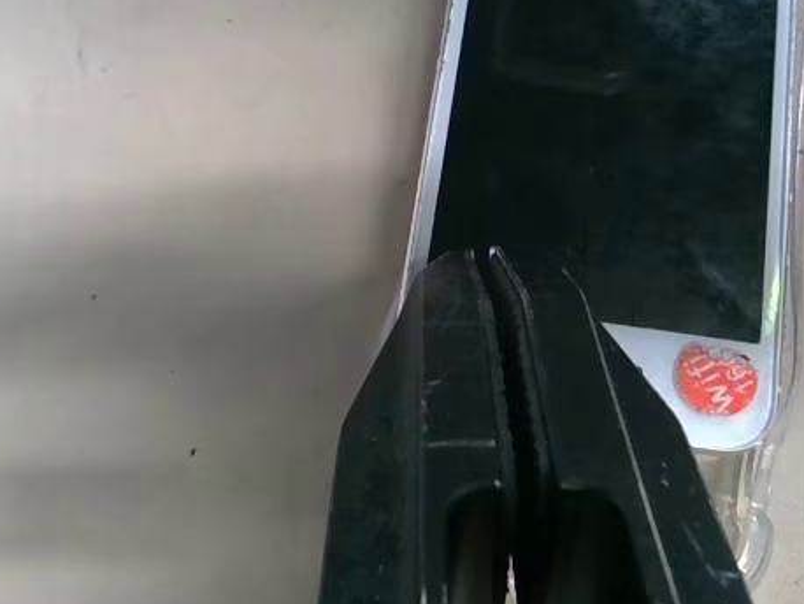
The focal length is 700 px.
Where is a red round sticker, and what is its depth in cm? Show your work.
Location: (715, 380)
Edges: (675, 372), (755, 392)
Span in pixels = sqrt((755 - 675)^2 + (392 - 372)^2) = 82 px
Physical span ≈ 1.1 cm
Distance = focal length * physical span / span in pixels = 700 * 1.1 / 82 = 9.4 cm
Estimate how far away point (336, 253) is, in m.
0.111
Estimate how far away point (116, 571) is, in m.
0.099
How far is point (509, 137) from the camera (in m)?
0.110
